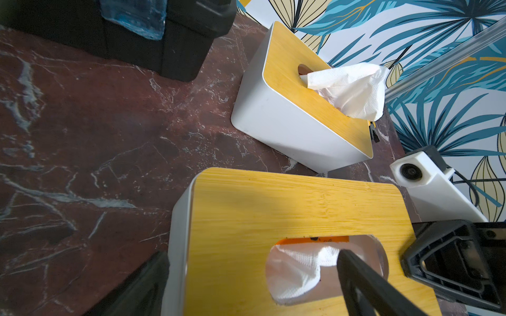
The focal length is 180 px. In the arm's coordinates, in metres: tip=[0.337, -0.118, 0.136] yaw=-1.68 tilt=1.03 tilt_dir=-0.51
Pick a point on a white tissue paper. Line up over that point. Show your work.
White tissue paper: at (352, 86)
Going straight down, the gripper lands at: (238, 256)
Error right in the image ≈ 0.140 m
Error up in the image ≈ 0.176 m
Image right, in the arm's axes = (cos(yaw), sin(yaw)) = (cos(-1.68), sin(-1.68)) = (-0.109, -0.994)
Image up, in the arm's axes = (-sin(yaw), cos(yaw)) = (0.994, -0.109)
Move = error right · image right + error up · image up = 0.140 · (-0.109, -0.994) + 0.176 · (0.994, -0.109) = (0.160, -0.158) m
New position = tip + move = (0.337, -0.118) + (0.160, -0.158) = (0.497, -0.276) m
Length of the move = √(0.160² + (-0.158)²) = 0.225 m
Already lined up (within 0.02 m)? 0.225 ≥ 0.02, so no
